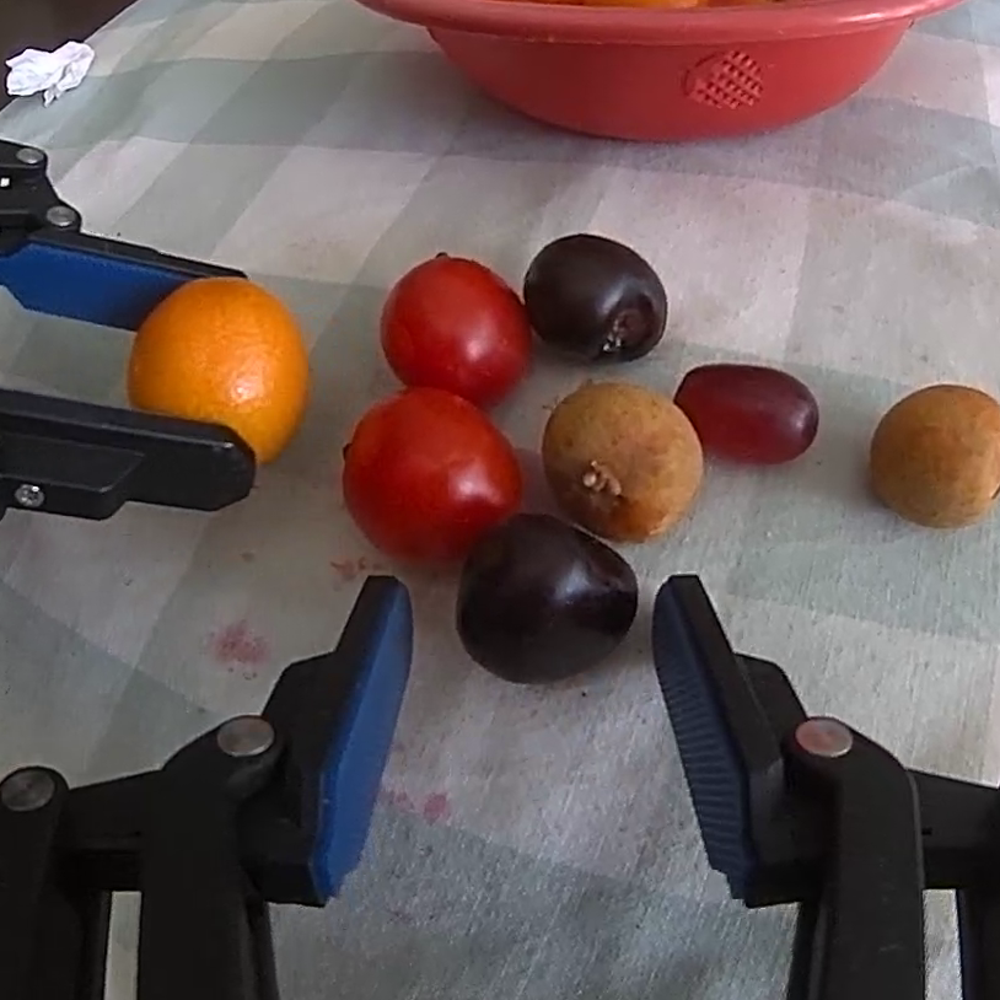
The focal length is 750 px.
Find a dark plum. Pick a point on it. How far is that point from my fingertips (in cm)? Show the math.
Where the fingertips would meet: pixel (534, 611), depth ≈ 12.9 cm
Dark plum: pixel (549, 595), depth ≈ 10.8 cm
Forward = object depth - fingertip depth = 10.8 - 12.9 = -2.1 cm
Right of the fingertips ≈ 0.2 cm
Down from the fingertips ≈ -0.8 cm
Distance = sqrt(forward^2 + right^2 + down^2) = sqrt((-2.1)^2 + 0.2^2 + (-0.8)^2) = 2.3 cm
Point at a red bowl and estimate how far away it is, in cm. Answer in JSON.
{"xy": [649, 81], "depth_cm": 15.9}
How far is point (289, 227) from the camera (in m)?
0.206
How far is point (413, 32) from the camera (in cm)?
26.2
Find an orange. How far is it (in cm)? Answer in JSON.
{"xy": [218, 363], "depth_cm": 12.7}
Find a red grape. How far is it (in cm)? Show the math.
Position in the image: (747, 413)
Opposite edges: (746, 364), (746, 464)
Apparent size = 464 - 364 = 100 px
Actual size ≈ 1.8 cm
Depth = focal length * actual size / apparent size = 750 * 1.8 / 100 = 13.5 cm
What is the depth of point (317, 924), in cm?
10.2
